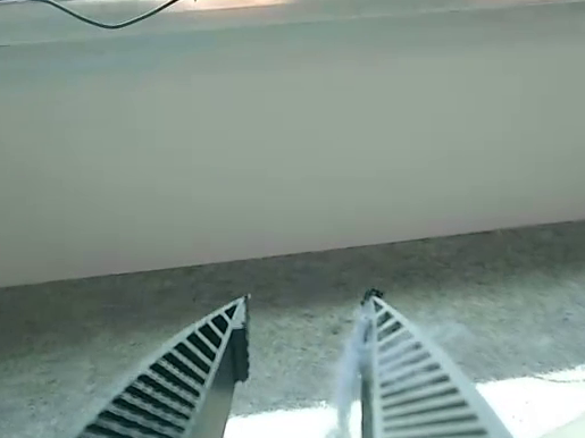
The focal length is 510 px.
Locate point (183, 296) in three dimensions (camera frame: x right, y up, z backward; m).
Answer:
(-0.107, -0.076, -0.496)

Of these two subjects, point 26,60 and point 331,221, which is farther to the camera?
point 331,221

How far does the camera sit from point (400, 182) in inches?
21.81

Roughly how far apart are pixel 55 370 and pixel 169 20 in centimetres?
29.9

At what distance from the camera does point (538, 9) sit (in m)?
0.49

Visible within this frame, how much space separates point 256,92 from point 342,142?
0.10 metres

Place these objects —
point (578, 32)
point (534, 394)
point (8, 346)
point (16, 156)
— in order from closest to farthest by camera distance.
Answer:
point (534, 394)
point (8, 346)
point (16, 156)
point (578, 32)

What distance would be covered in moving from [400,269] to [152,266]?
0.855ft

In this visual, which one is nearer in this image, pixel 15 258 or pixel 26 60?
pixel 26 60

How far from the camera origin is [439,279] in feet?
1.69

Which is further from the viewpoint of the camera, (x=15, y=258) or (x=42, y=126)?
(x=15, y=258)

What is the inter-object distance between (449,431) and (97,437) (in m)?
0.06

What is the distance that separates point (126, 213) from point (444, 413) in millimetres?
469

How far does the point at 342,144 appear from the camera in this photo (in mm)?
523

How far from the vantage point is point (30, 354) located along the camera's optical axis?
425mm

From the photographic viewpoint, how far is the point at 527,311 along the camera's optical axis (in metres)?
0.47

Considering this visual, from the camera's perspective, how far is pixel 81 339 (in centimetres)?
44.1

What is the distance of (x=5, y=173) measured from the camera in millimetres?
476

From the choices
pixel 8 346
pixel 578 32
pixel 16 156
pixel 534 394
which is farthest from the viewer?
pixel 578 32

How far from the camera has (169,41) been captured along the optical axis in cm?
45.0

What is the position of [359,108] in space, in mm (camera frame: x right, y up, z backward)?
(65, 108, -508)

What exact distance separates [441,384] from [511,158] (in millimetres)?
519

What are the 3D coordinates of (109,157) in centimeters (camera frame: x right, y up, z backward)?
(-17.6, 6.0, -48.7)
